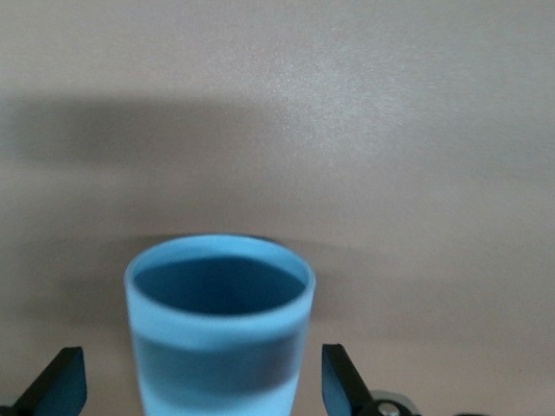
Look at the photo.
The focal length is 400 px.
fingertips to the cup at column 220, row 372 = 1 cm
